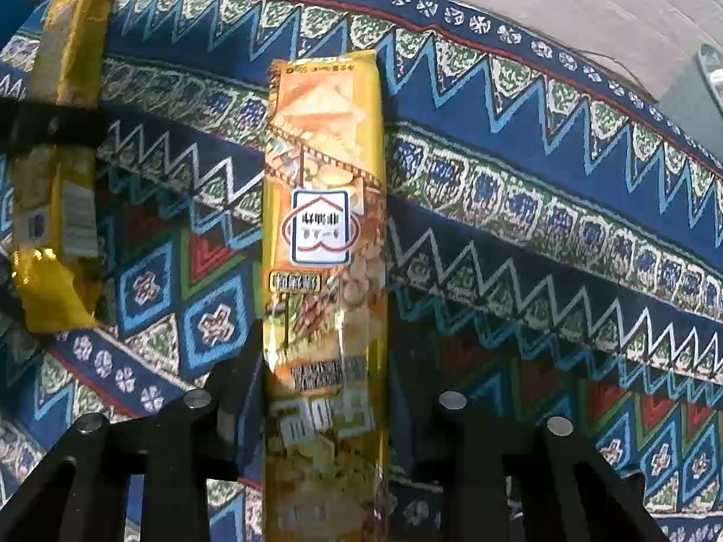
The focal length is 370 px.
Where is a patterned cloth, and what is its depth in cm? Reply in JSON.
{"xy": [579, 265], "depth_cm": 12.5}
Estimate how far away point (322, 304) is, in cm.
10.0
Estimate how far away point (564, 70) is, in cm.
12.8
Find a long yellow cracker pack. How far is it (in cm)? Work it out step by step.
Position in the image: (323, 196)
Edge pixels: (263, 335), (386, 334)
Span in pixels = √((386 - 263)² + (335 - 334)²) = 123 px
True span ≈ 3.4 cm
Distance = focal length × true span / span in pixels = 370 × 3.4 / 123 = 10.2 cm
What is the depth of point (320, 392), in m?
0.094
